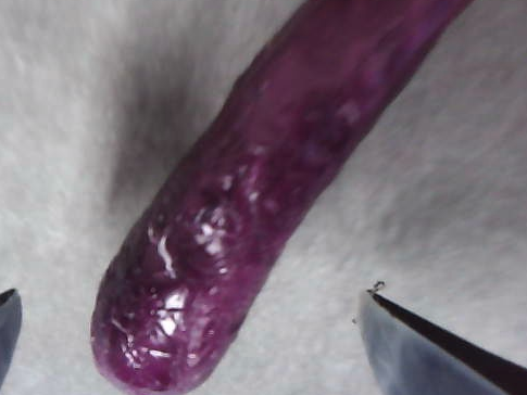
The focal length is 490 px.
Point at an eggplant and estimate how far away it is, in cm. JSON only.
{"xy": [183, 280], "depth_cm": 11.9}
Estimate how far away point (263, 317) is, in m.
0.167
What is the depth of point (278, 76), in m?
0.117
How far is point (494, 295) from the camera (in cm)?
15.0
